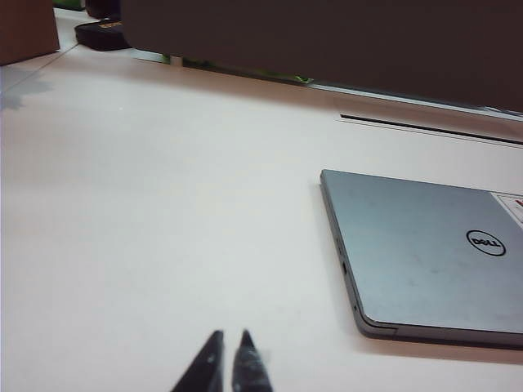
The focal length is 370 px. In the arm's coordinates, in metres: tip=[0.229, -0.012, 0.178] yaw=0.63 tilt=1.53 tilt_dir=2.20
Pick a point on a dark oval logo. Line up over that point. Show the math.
Dark oval logo: pixel (485, 242)
Spot straight below the gripper: below the picture
Error right in the picture ≈ 0.256 m
Error up in the picture ≈ 0.253 m
Picture right, in the arm's axes = (cos(yaw), sin(yaw)) = (cos(0.63), sin(0.63)) = (0.808, 0.589)
Picture up, in the arm's axes = (-sin(yaw), cos(yaw)) = (-0.589, 0.808)
Move = error right × picture right + error up × picture up = 0.256 × (0.808, 0.589) + 0.253 × (-0.589, 0.808) = (0.058, 0.355) m
Goal = tip + move = (0.229, -0.012) + (0.058, 0.355) = (0.287, 0.343) m
Length of the move = √(0.058² + 0.355²) = 0.360 m
Lined up to begin with (within 0.02 m)? 0.360 ≥ 0.02, so no
